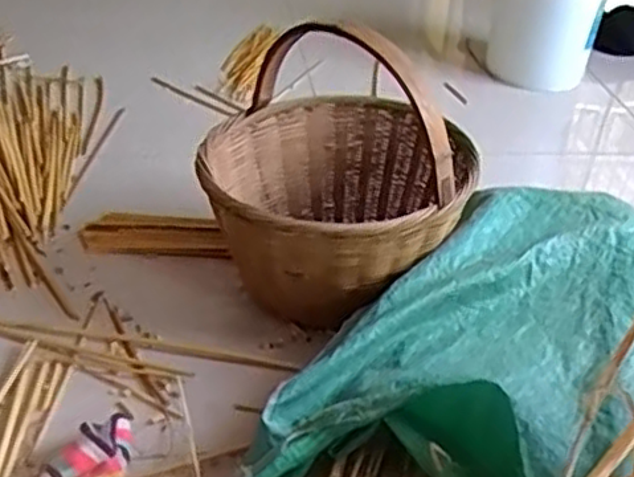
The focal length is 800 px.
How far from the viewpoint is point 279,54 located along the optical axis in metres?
1.257

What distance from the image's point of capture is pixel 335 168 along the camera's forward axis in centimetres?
144.6

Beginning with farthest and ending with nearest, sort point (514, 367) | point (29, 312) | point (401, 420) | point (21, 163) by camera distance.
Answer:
point (21, 163) → point (29, 312) → point (514, 367) → point (401, 420)

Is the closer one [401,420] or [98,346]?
[401,420]

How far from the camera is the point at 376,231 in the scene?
1087 mm

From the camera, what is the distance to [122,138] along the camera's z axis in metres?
1.850

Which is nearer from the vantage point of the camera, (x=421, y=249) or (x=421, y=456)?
(x=421, y=456)

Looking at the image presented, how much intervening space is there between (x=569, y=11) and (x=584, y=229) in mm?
1075

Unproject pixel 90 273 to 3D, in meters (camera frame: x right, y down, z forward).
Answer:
(-0.378, 0.059, 1.362)

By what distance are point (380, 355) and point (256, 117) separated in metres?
0.496

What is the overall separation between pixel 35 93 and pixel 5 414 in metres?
0.978

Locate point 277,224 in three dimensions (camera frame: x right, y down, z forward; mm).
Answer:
(-53, -18, 1081)

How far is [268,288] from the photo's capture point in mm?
1190

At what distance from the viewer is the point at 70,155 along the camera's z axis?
5.508 ft

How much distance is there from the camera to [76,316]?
1261mm

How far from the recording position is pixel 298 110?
139.2 cm

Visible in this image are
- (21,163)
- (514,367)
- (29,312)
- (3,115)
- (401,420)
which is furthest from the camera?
(3,115)

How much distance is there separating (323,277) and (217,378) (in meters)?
0.210

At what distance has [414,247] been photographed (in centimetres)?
113.3

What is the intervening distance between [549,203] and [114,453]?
0.744m

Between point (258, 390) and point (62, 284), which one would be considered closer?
point (258, 390)

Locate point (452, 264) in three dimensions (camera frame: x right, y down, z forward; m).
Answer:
(0.193, 0.037, 1.140)

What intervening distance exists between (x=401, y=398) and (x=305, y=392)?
0.610 ft
